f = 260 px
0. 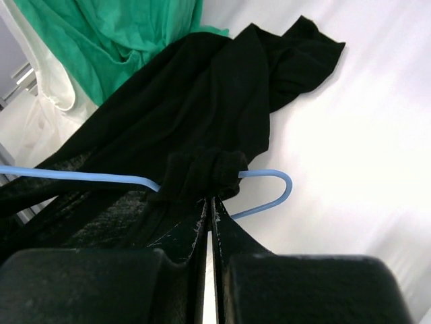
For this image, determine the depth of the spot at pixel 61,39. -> Roughly 0.290 m.
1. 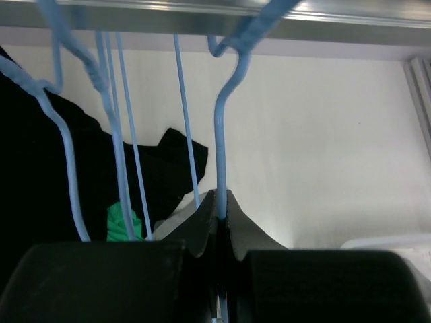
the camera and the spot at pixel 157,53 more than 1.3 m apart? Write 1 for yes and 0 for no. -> 0
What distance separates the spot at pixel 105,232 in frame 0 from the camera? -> I'd estimate 0.314 m.
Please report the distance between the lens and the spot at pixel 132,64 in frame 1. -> The spot at pixel 132,64 in frame 1 sits about 0.576 m away.
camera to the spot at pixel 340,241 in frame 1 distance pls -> Approximately 0.569 m.
